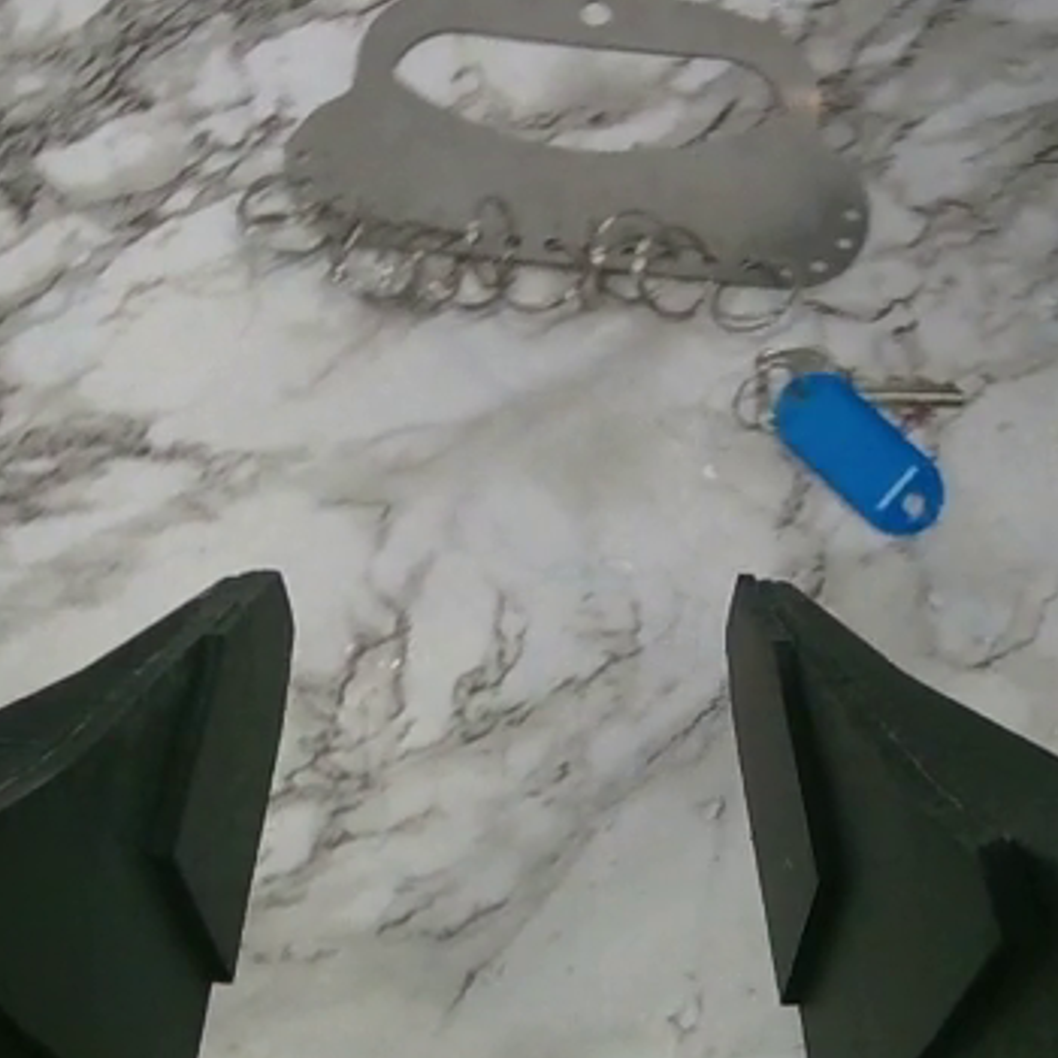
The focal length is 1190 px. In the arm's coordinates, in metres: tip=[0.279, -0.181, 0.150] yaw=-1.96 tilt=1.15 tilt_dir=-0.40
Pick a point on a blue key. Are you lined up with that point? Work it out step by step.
Blue key: pixel (829, 427)
Going straight down, the gripper lands at: (515, 695)
Gap right in the picture ≈ 0.076 m
Gap up in the picture ≈ 0.063 m
Picture right, in the arm's axes = (cos(yaw), sin(yaw)) = (cos(-1.96), sin(-1.96)) = (-0.379, -0.925)
Picture up, in the arm's axes = (-sin(yaw), cos(yaw)) = (0.925, -0.379)
Move = gap right × picture right + gap up × picture up = 0.076 × (-0.379, -0.925) + 0.063 × (0.925, -0.379) = (0.029, -0.094) m
Target = tip + move = (0.279, -0.181) + (0.029, -0.094) = (0.308, -0.275) m
Distance to move = √(0.029² + (-0.094)²) = 0.098 m
Lined up (within 0.02 m)? 0.098 ≥ 0.02, so no
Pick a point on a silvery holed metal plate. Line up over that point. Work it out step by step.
Silvery holed metal plate: pixel (763, 204)
Going straight down, the gripper lands at: (515, 695)
Gap right in the picture ≈ 0.064 m
Gap up in the picture ≈ 0.126 m
Picture right, in the arm's axes = (cos(yaw), sin(yaw)) = (cos(-1.96), sin(-1.96)) = (-0.379, -0.925)
Picture up, in the arm's axes = (-sin(yaw), cos(yaw)) = (0.925, -0.379)
Move = gap right × picture right + gap up × picture up = 0.064 × (-0.379, -0.925) + 0.126 × (0.925, -0.379) = (0.092, -0.107) m
Target = tip + move = (0.279, -0.181) + (0.092, -0.107) = (0.371, -0.288) m
Distance to move = √(0.092² + (-0.107)²) = 0.141 m
Lined up before moving (within 0.02 m)? 0.141 ≥ 0.02, so no
